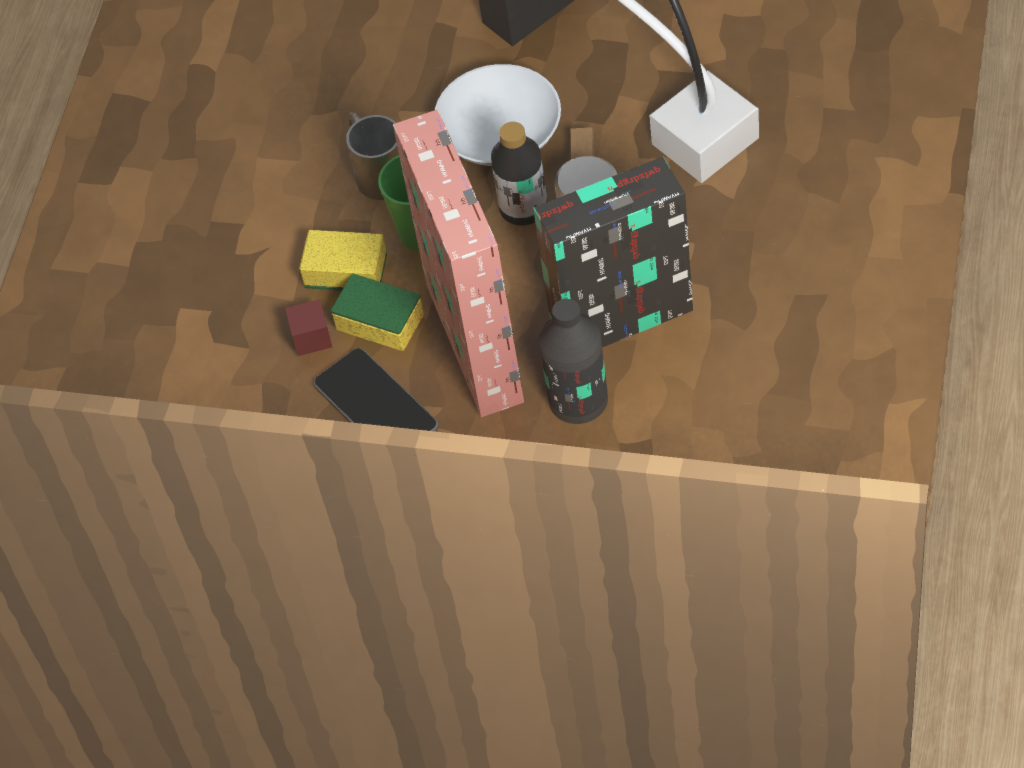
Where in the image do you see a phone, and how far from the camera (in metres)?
[371,394], 3.041 metres

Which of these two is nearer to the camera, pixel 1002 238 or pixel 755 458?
pixel 755 458

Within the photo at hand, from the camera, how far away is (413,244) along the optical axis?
3.15 metres

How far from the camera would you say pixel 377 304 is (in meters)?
3.07

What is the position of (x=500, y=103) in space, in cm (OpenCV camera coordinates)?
(-1.4, -34.9, 326.8)

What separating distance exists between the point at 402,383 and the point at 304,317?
13.9cm

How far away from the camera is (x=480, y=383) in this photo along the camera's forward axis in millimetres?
2964

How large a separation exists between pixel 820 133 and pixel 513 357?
0.53 meters

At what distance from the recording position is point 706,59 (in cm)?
328.3

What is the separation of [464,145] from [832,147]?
1.474 feet

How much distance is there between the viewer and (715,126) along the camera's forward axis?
314.6cm

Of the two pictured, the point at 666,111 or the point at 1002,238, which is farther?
the point at 1002,238

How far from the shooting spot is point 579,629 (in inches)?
105.36

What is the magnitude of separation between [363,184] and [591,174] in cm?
30.4

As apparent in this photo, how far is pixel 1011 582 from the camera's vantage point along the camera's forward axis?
384.7cm

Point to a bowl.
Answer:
[495, 105]

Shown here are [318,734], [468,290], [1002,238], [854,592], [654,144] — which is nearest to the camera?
[854,592]

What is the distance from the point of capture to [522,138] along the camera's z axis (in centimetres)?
306.1

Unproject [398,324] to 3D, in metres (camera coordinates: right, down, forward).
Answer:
(-0.132, -0.069, 3.053)
